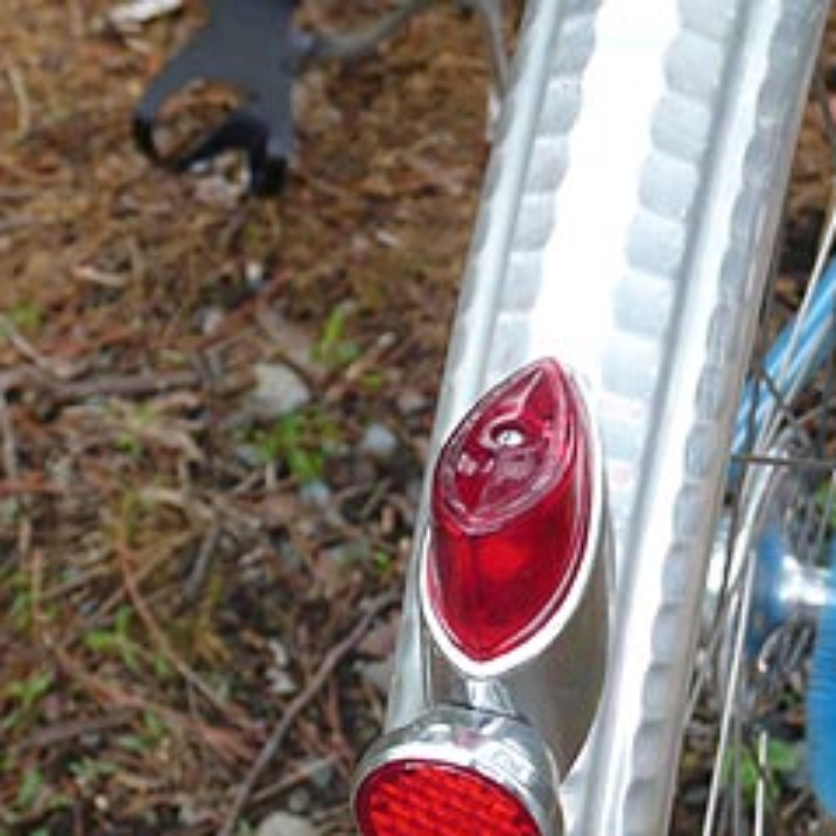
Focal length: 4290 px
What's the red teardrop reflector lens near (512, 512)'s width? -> 30mm
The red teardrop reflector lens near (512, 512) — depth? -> 781mm
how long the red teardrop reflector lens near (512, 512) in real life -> 56mm
